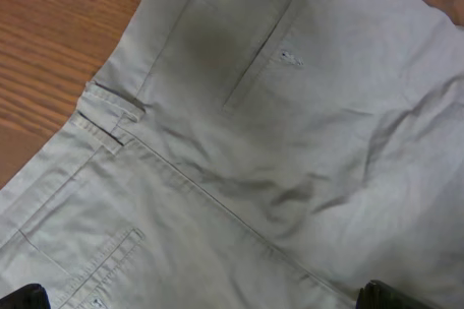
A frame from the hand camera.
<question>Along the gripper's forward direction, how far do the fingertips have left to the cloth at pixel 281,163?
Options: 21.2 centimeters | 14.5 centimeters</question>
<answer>21.2 centimeters</answer>
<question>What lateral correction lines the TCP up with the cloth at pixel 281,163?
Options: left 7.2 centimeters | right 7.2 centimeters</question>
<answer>right 7.2 centimeters</answer>
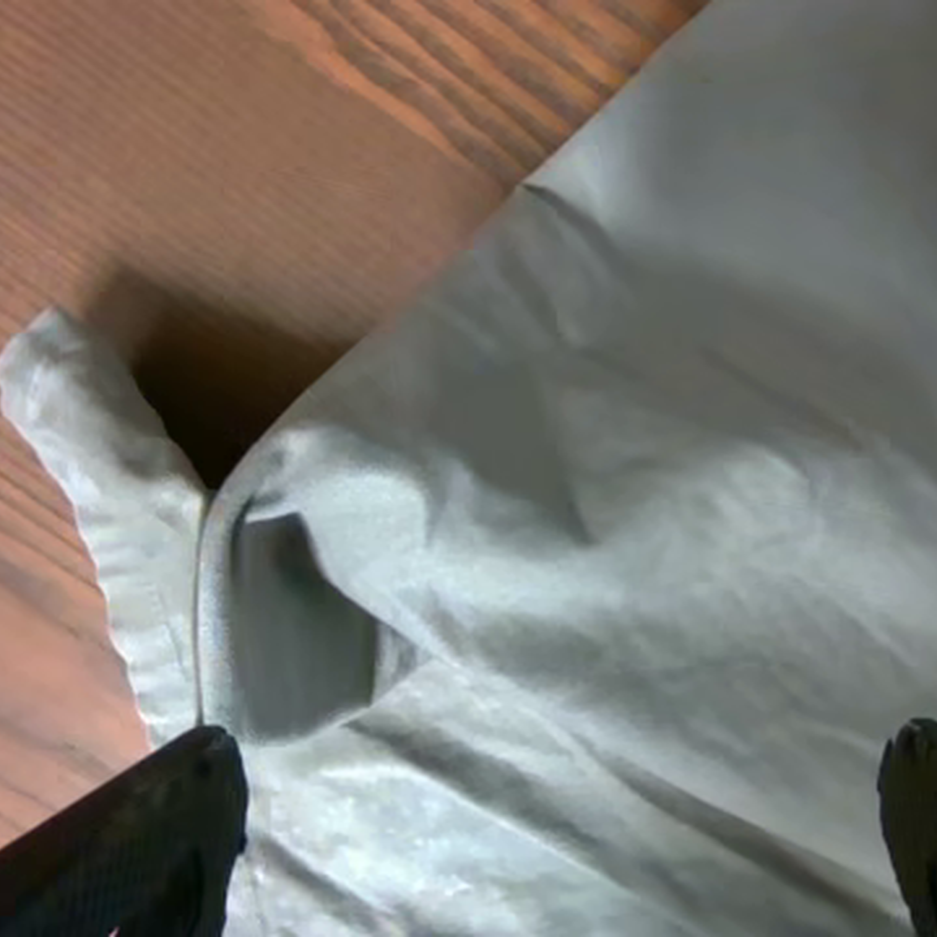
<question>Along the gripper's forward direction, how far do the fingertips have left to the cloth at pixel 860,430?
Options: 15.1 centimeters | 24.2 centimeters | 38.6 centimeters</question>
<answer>15.1 centimeters</answer>
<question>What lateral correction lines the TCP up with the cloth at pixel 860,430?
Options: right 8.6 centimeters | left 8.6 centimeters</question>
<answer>right 8.6 centimeters</answer>
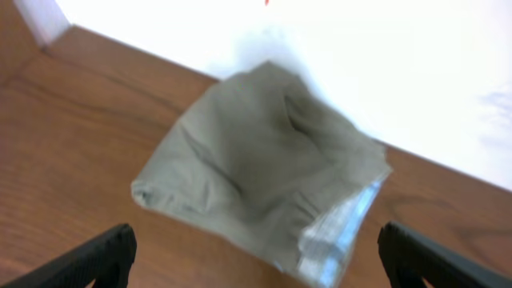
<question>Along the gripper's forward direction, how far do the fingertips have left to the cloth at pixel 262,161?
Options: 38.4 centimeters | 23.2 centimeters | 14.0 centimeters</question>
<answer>23.2 centimeters</answer>
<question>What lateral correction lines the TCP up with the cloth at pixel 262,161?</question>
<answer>right 0.6 centimeters</answer>
